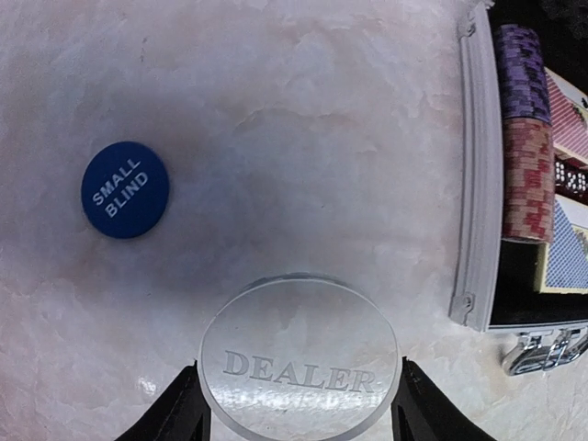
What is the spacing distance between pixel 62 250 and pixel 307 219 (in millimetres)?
132

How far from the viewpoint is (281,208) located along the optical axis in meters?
0.16

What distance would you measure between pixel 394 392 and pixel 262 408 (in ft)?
0.12

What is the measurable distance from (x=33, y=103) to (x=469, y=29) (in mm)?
279

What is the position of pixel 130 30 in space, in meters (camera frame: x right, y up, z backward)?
(-0.097, 0.111, -0.151)

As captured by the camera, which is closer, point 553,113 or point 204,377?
point 204,377

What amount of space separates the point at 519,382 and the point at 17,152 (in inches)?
14.55

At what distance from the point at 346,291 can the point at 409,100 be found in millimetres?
136

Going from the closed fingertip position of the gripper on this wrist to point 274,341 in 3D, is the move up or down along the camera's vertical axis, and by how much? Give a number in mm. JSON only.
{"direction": "up", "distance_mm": 19}

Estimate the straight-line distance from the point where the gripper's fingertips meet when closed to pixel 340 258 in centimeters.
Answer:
7.9

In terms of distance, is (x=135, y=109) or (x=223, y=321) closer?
(x=223, y=321)

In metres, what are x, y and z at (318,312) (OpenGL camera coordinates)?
(0.006, -0.025, -0.085)

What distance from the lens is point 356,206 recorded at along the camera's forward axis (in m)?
0.17

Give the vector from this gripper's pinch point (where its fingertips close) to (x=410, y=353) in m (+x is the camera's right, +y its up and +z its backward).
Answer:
(0.065, -0.025, -0.073)

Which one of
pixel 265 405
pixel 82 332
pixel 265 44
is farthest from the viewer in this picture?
pixel 265 44

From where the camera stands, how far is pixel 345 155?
0.547ft

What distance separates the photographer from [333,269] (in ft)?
0.54

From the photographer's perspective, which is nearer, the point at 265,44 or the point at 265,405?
the point at 265,405

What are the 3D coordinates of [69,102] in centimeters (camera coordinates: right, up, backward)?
(-12.7, 6.7, -14.4)

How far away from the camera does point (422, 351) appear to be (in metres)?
0.17

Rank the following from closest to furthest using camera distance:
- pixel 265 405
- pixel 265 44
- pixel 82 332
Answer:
pixel 265 405 < pixel 82 332 < pixel 265 44

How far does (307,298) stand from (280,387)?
26mm

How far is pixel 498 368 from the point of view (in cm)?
17.8

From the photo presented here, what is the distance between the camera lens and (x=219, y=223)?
15.5cm

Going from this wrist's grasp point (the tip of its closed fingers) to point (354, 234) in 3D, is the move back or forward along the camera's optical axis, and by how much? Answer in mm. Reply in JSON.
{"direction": "forward", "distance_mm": 71}

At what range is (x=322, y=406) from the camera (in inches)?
3.09

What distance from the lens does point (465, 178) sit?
176 mm
